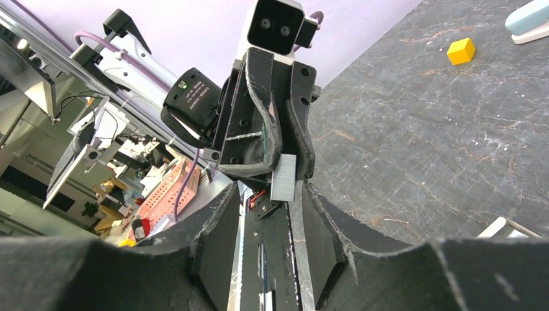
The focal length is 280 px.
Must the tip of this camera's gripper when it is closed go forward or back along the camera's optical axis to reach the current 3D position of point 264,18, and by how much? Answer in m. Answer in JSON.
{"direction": "forward", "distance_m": 0.086}

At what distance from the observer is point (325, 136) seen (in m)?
0.592

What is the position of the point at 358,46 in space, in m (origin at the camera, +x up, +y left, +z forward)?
(0.300, -0.236, 0.765)

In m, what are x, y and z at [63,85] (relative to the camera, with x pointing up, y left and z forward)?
(0.195, 0.578, 0.765)

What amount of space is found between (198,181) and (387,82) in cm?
69.6

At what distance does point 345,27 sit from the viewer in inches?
29.09

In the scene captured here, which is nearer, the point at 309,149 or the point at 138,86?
the point at 309,149

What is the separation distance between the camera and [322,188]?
0.489 metres

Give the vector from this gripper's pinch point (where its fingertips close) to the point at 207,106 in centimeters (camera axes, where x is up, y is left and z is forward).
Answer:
(6.8, 6.6, 13.7)

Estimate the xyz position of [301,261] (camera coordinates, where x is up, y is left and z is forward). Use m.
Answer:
(-0.156, -0.042, 0.416)

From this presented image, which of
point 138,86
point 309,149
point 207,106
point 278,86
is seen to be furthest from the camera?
point 138,86

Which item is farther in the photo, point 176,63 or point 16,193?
point 16,193

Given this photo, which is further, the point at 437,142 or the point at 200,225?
the point at 437,142

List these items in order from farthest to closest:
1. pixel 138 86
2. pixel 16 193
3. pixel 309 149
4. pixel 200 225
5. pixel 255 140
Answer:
pixel 16 193 → pixel 138 86 → pixel 255 140 → pixel 309 149 → pixel 200 225

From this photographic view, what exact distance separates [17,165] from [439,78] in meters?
6.409

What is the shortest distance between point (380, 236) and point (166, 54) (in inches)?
32.02

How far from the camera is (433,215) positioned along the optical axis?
31.4 centimetres

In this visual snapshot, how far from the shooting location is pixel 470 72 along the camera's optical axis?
0.405 metres

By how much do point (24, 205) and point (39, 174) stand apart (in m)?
0.593

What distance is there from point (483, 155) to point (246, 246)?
0.403 meters

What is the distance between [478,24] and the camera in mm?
457

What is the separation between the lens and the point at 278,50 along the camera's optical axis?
0.250 m

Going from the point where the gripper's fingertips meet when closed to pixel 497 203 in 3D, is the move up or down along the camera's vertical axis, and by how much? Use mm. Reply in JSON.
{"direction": "down", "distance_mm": 29}

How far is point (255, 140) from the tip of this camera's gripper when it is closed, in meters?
0.053

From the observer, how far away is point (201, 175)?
3.321 ft

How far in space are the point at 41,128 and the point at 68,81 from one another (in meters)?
5.402

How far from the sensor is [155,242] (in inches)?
2.75
